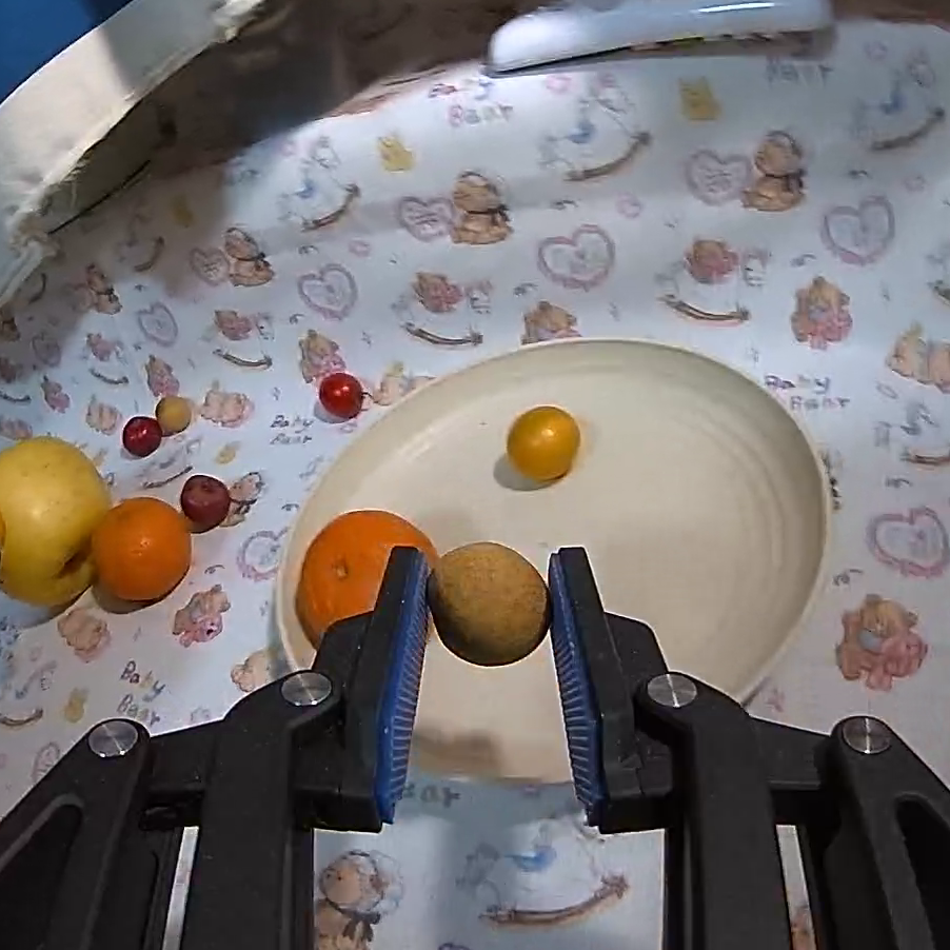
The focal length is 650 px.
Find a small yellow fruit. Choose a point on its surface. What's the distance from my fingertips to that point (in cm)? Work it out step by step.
Where the fingertips would meet: at (493, 577), depth ≈ 12.9 cm
Small yellow fruit: at (542, 441), depth ≈ 24.6 cm
Ahead = object depth - fingertip depth = 24.6 - 12.9 = 11.7 cm
Right of the fingertips ≈ 2.0 cm
Down from the fingertips ≈ -2.0 cm
Total distance = √(ahead² + right² + down²) = √(11.7² + 2.0² + (-2.0)²) = 12.0 cm
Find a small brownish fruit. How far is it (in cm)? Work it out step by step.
Location: (485, 589)
Edges: (489, 542), (489, 665)
Size in the image = 665 - 542 = 123 px
Real size ≈ 2.3 cm
Depth = focal length × real size / size in the image = 650 × 2.3 / 123 = 12.2 cm
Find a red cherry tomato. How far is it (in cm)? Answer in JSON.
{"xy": [338, 389], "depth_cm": 33.6}
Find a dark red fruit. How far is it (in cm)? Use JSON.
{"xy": [203, 498], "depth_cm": 29.5}
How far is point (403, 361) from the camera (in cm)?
34.6
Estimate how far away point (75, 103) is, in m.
0.217
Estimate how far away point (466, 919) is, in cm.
13.7
